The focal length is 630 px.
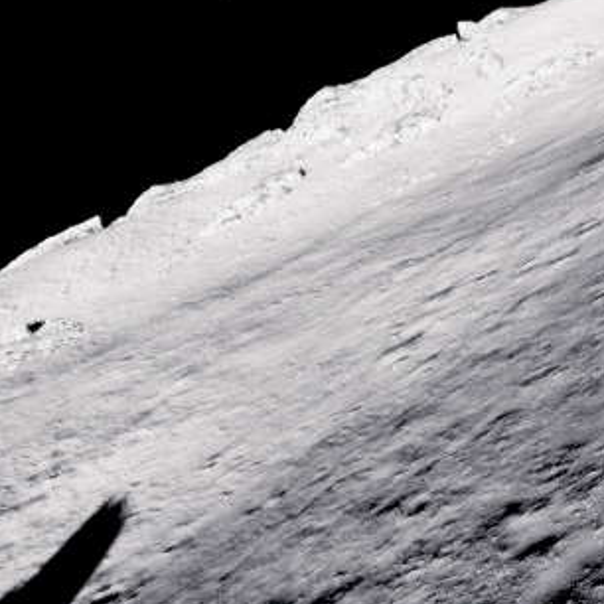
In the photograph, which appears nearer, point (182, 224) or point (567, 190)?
point (567, 190)

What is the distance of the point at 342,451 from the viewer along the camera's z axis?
15.6 meters

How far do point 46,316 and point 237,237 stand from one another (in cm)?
1772

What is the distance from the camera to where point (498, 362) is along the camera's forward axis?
1338cm

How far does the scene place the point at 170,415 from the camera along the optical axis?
96.1 feet

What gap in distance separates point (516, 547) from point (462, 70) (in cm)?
7128

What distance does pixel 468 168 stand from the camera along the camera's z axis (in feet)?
162

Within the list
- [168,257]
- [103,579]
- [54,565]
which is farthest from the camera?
[168,257]

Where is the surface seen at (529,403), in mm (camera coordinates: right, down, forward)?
(3928, 1746, 10464)

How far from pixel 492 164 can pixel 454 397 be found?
37.3 meters

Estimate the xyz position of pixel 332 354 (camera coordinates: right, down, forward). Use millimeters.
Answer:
(1293, 1911, 24197)

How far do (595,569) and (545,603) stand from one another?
581 millimetres

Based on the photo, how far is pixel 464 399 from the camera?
12.8 metres

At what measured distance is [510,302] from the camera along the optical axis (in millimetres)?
16492

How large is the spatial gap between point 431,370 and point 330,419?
3689mm

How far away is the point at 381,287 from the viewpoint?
93.3 ft

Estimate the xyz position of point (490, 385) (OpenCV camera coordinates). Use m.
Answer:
(3.85, 1.70, 12.48)

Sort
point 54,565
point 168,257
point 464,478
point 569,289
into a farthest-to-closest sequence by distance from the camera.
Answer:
point 168,257
point 54,565
point 569,289
point 464,478

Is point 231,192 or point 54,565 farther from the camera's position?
point 231,192

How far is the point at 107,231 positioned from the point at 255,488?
209 feet

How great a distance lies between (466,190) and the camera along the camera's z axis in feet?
138

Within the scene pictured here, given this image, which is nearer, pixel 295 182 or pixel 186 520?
pixel 186 520

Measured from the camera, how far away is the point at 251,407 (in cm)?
2473
